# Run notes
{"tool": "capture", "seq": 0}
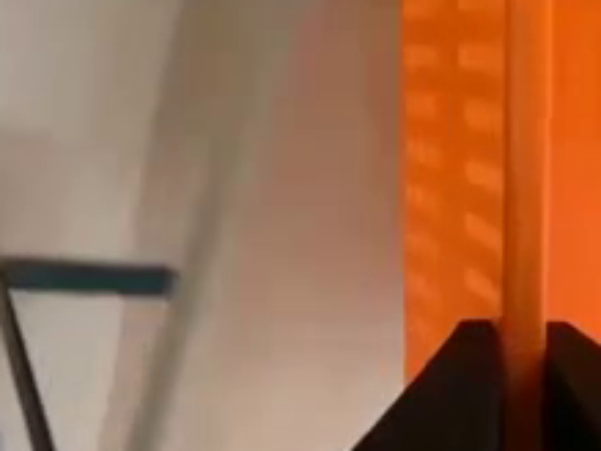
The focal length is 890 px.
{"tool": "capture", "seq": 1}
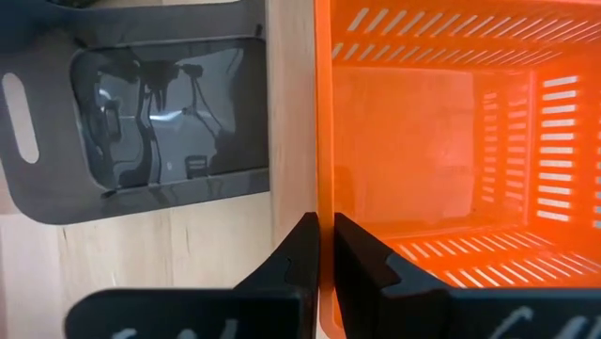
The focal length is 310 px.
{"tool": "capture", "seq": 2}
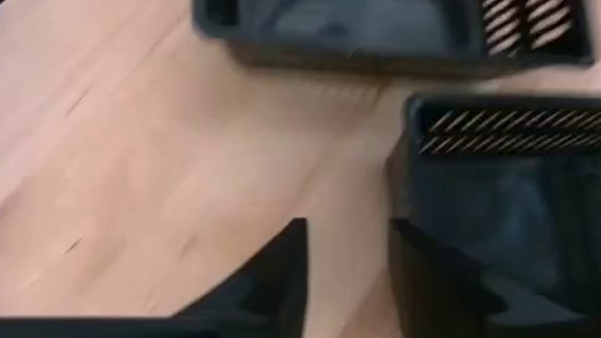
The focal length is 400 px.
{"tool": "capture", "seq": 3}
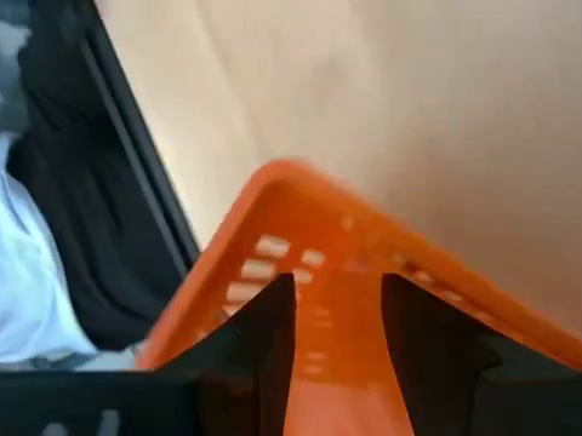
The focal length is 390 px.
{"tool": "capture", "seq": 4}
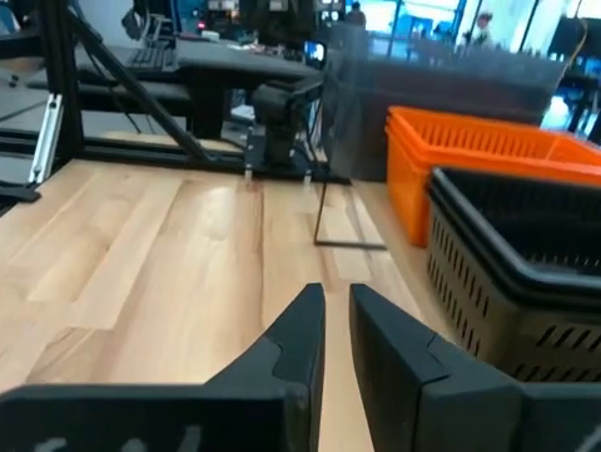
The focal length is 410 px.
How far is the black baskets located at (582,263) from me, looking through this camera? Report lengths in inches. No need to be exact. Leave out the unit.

10

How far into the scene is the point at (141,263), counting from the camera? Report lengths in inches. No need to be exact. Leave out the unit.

19

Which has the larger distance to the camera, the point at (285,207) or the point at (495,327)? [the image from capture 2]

point at (285,207)

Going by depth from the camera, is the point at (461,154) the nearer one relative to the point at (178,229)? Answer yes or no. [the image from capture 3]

Yes.

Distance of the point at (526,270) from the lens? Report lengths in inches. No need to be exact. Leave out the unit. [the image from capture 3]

4

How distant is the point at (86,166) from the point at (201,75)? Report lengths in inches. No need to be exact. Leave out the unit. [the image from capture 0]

2

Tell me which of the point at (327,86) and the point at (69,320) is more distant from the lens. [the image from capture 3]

point at (69,320)

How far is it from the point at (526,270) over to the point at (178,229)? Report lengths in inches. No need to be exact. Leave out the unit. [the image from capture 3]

6

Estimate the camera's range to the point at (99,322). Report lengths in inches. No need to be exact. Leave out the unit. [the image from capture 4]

15

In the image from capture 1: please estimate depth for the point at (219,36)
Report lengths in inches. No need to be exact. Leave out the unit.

11

